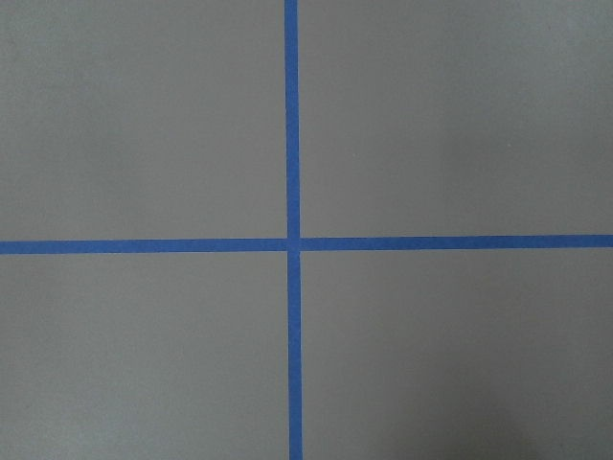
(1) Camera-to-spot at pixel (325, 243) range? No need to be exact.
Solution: I'd estimate 346 millimeters.
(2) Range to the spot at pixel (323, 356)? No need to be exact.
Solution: Depth: 346 millimeters.
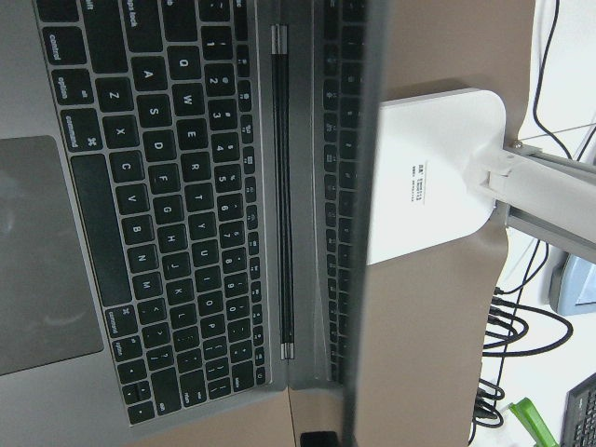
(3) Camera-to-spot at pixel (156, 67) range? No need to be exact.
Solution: I'd estimate 232 millimeters.
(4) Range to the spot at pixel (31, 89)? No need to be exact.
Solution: Depth: 212 millimeters.
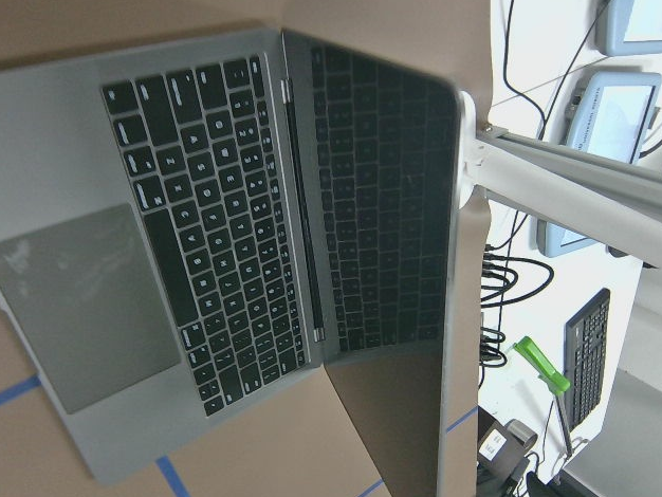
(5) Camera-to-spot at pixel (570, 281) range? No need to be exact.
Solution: I'd estimate 980 millimeters.
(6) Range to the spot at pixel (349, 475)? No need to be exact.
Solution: Depth: 602 millimeters.
